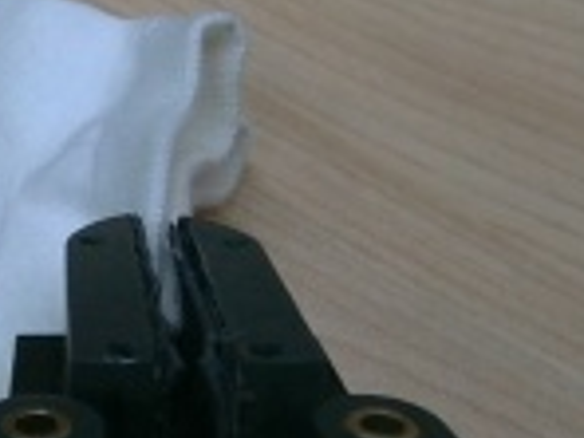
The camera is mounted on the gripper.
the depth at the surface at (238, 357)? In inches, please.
3 in

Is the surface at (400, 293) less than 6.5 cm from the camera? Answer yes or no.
No

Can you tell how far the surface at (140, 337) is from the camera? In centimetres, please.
8 cm

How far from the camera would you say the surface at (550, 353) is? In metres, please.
0.15 m

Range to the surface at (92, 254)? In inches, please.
4 in

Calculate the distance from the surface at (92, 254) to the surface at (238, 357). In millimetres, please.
25 mm

